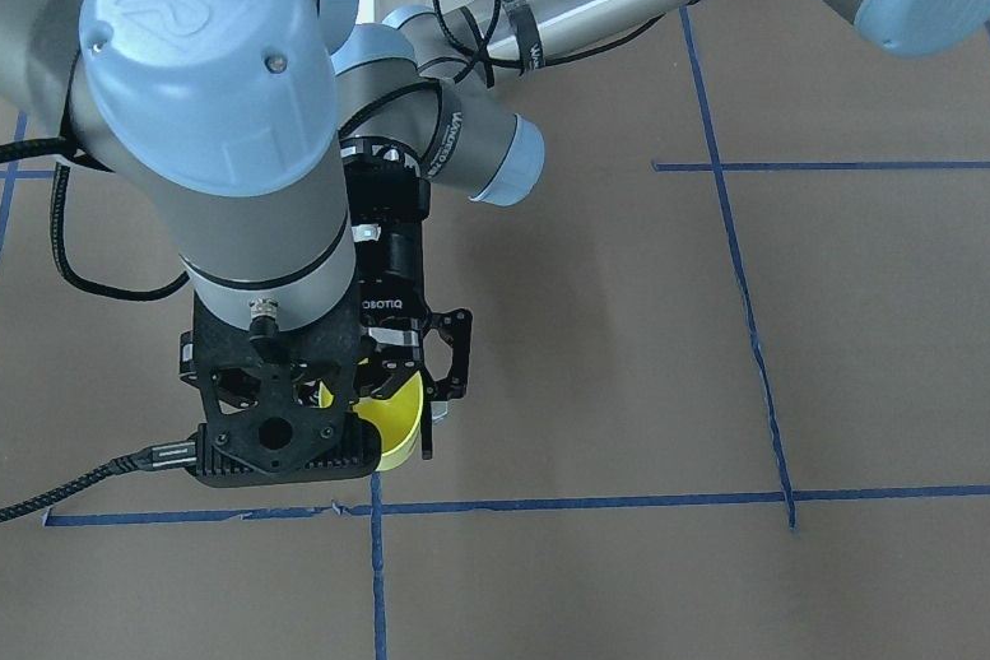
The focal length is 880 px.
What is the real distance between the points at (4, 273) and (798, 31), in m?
0.99
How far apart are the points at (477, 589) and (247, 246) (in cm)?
54.1
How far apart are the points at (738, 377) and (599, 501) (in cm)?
20.8
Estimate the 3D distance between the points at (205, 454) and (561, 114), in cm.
79.4
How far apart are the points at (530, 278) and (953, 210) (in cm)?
50.7
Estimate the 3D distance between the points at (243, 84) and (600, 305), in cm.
71.5
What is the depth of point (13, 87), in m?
0.32
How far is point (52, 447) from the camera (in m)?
0.84
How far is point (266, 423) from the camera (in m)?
0.38
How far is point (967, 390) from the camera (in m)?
0.92
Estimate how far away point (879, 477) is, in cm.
87.2
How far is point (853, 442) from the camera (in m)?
0.88
